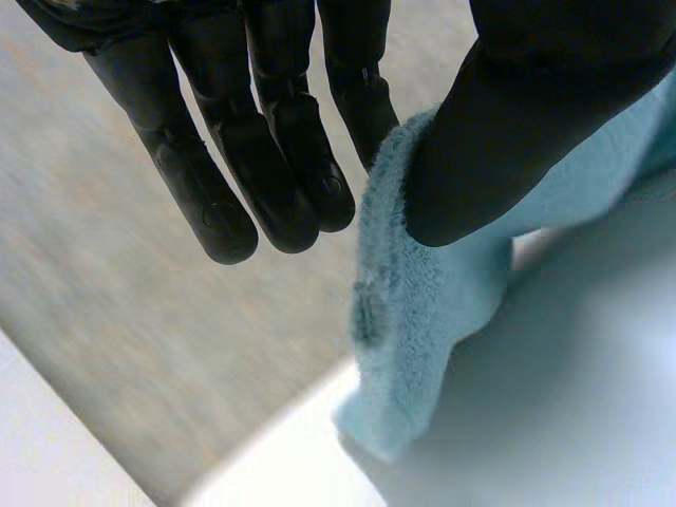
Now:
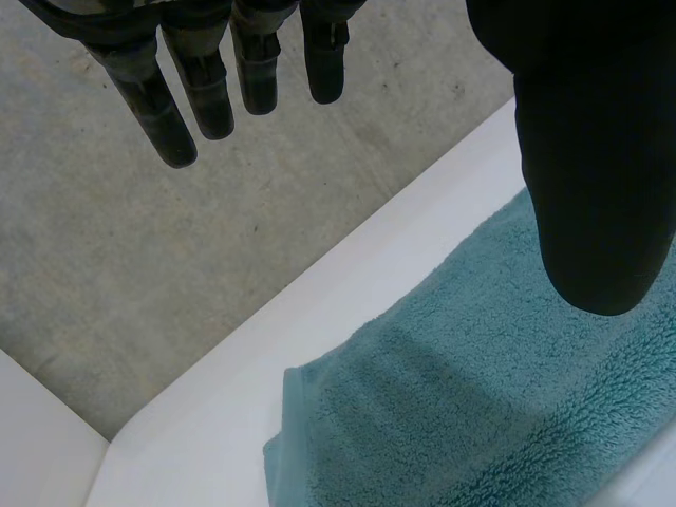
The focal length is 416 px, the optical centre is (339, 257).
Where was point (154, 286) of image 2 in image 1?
[225, 351]
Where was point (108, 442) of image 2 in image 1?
out of view
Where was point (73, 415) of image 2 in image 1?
[136, 488]
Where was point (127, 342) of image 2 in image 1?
[194, 410]
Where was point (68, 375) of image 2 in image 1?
[134, 443]
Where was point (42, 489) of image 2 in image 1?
out of view
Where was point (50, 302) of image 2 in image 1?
[123, 365]
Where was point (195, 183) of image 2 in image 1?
[271, 247]
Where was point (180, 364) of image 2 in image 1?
[245, 436]
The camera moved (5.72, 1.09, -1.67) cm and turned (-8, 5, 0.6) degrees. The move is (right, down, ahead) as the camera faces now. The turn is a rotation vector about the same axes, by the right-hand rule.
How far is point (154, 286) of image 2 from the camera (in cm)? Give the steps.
In image 1: (225, 351)
Lens distortion: small
Corrected for the turn = (225, 351) rotated by (8, -5, -0.6) degrees = (189, 295)
Parallax in x = 189 - 154 = 35 px
Pixels from centre = 189 - 339 = -150 px
Depth = (focal length * move right - pixels from centre * move ahead) / parallax = (416 * 5.72 - (-150) * (-1.67)) / 35 = (2379.52 - 250.5) / 35 = 2129.02 / 35 = 60.8 cm
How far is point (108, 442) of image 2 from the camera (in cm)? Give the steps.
In image 1: out of view, so can't triangulate
Estimated depth ≈ 58.3 cm
